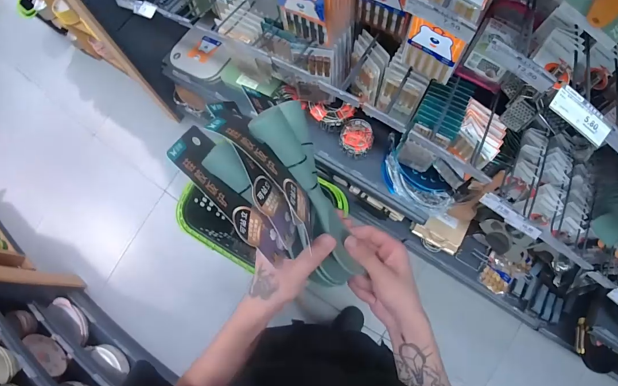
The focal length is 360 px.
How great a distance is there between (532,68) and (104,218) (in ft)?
5.811

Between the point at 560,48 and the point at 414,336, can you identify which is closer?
the point at 414,336

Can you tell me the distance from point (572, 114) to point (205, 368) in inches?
22.28

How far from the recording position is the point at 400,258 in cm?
41.7

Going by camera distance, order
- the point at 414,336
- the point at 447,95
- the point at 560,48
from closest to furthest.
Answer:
the point at 414,336 < the point at 560,48 < the point at 447,95

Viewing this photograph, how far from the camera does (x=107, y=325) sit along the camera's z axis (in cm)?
134.0

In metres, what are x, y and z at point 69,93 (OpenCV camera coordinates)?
(-1.370, -0.571, 1.646)

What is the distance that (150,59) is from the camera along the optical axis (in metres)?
1.244

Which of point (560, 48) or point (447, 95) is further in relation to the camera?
point (447, 95)

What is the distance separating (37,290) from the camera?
3.756 ft

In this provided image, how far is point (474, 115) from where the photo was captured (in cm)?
77.0

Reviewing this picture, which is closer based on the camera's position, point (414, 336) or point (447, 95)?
point (414, 336)

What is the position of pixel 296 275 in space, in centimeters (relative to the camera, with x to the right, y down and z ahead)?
(-1.3, 8.7, 37.0)

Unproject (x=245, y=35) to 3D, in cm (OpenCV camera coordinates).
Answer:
(-16.7, -42.1, 87.3)

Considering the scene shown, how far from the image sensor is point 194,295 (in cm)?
146.4

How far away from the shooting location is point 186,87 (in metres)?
1.337

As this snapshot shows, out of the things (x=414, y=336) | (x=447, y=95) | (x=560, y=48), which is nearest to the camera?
(x=414, y=336)

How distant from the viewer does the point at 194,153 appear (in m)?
0.341

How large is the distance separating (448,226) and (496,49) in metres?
1.021

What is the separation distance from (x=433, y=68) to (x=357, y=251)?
48.5 cm

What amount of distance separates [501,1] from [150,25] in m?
1.124

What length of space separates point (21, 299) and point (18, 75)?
166.4 cm

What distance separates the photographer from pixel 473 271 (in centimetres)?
133.5
